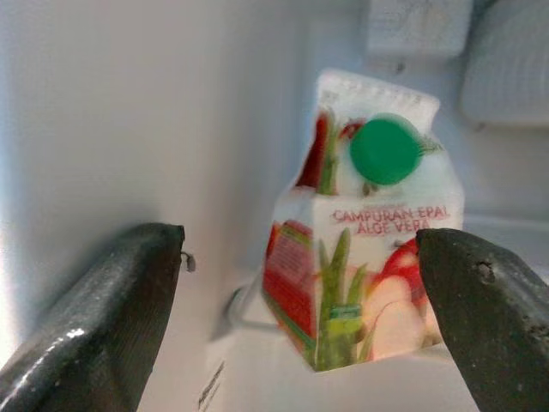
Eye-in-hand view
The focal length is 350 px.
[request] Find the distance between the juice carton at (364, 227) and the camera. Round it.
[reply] The depth is 0.13 m.
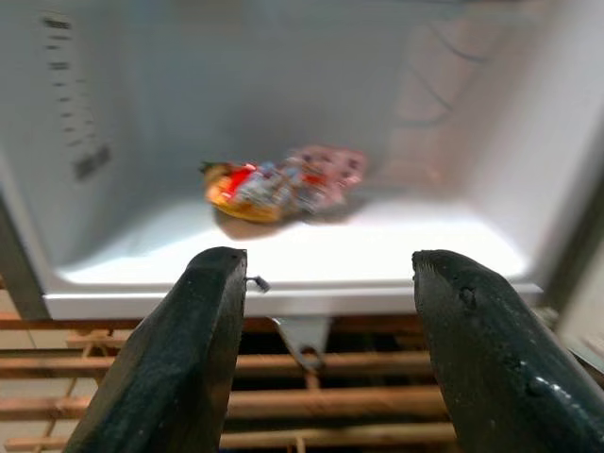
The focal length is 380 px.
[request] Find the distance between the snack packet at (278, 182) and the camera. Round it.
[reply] The depth is 0.31 m.
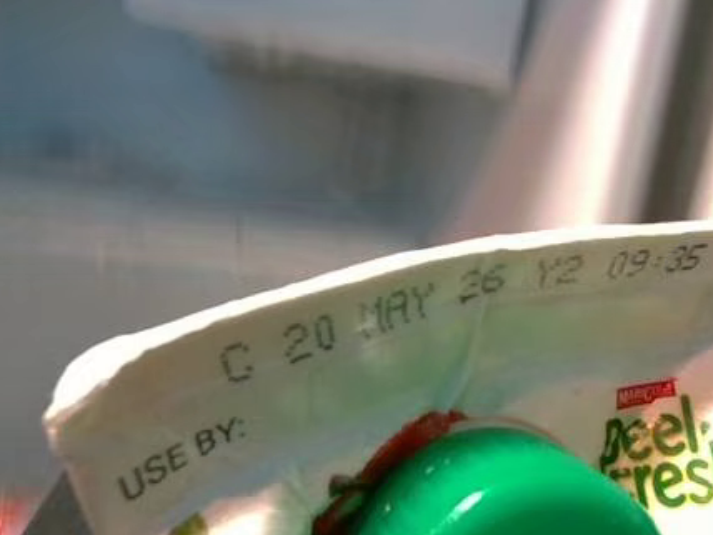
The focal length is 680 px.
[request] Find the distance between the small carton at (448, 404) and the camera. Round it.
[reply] The depth is 0.07 m.
